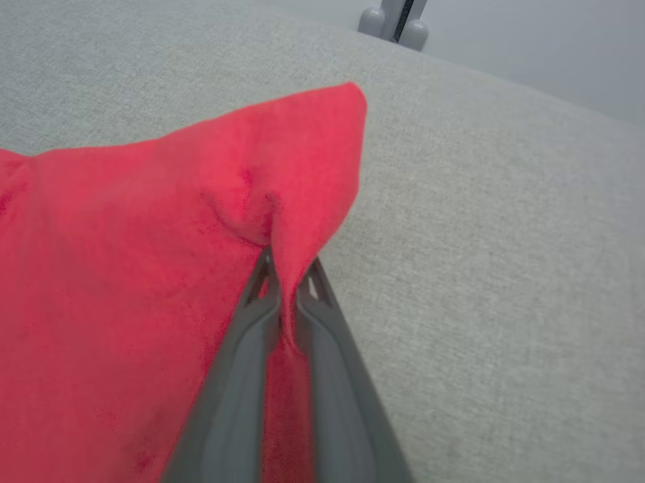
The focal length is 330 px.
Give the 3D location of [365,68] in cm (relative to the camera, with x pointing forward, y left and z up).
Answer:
(26.2, -3.3, 13.8)

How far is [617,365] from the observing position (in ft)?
0.588

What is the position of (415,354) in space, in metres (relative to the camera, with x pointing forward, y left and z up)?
(0.163, -0.044, -0.055)

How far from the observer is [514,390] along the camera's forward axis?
0.164 m

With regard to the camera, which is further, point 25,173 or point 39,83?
point 39,83

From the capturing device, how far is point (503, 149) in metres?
0.239

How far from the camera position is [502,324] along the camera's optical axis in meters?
0.177

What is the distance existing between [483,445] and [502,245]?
0.105 meters

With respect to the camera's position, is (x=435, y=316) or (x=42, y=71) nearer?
(x=435, y=316)

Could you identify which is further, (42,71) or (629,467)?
(42,71)

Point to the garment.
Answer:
[85,281]

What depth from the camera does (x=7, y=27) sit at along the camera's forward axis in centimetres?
23.0

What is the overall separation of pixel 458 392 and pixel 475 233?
8.9 centimetres

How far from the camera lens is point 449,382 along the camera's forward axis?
161 millimetres

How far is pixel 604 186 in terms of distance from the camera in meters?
0.239

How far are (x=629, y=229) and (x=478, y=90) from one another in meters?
0.144

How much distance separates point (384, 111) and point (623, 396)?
213 millimetres

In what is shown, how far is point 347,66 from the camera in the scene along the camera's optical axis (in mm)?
260
